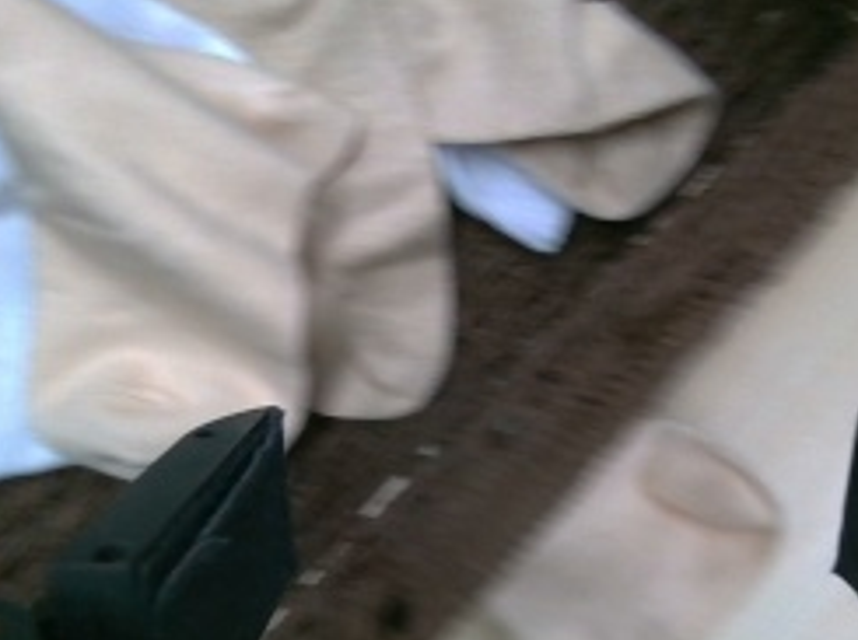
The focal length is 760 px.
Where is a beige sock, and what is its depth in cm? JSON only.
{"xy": [176, 148], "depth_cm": 18.2}
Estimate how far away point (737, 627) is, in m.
0.260
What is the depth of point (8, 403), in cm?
20.8
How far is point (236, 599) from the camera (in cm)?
7.9
